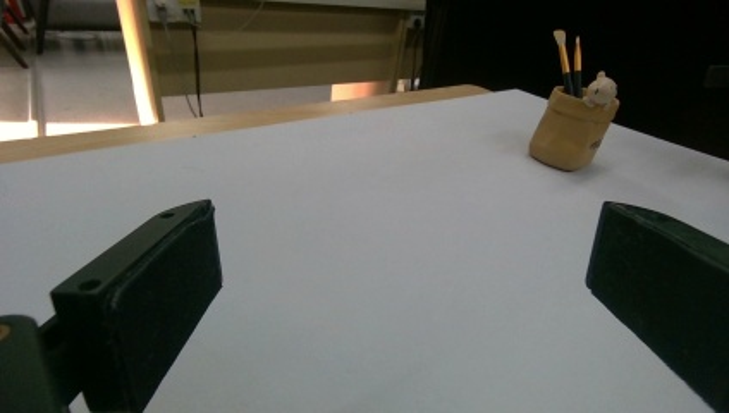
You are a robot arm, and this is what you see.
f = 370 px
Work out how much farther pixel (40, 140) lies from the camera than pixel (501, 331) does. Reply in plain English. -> 152 mm more distance.
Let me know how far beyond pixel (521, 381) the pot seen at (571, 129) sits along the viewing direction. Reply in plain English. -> It's 210 mm farther away.
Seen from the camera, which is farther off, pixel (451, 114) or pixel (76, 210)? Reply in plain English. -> Farther: pixel (451, 114)
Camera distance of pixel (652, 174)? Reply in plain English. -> Pixel (652, 174) sits about 435 mm away.
